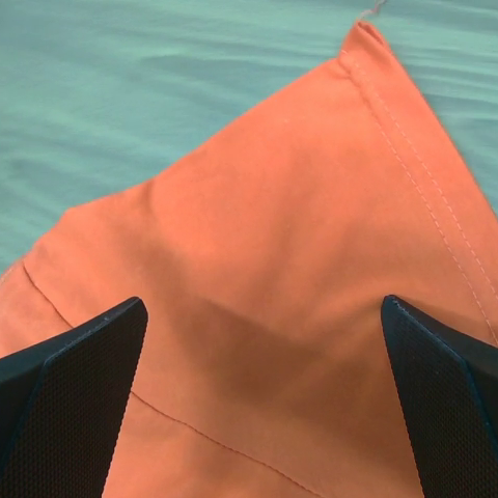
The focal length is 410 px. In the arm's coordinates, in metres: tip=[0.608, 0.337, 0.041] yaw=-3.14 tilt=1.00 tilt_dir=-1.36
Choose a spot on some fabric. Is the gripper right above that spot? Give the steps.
Fabric: pixel (333, 199)
Going straight down, the gripper lands at: (272, 303)
Error right in the image ~ 0.025 m
Error up in the image ~ 0.040 m
Image right, in the arm's axes = (cos(yaw), sin(yaw)) = (cos(-3.14), sin(-3.14)) = (-1.000, -0.002)
Image up, in the arm's axes = (-sin(yaw), cos(yaw)) = (0.002, -1.000)
Move = error right * image right + error up * image up = 0.025 * (-1.000, -0.002) + 0.040 * (0.002, -1.000) = (-0.025, -0.040) m
Goal = tip + move = (0.608, 0.337) + (-0.025, -0.040) = (0.583, 0.297) m
Distance to move = sqrt((-0.025)**2 + (-0.040)**2) = 0.047 m
Lined up (within 0.02 m)? 0.047 >= 0.02, so no
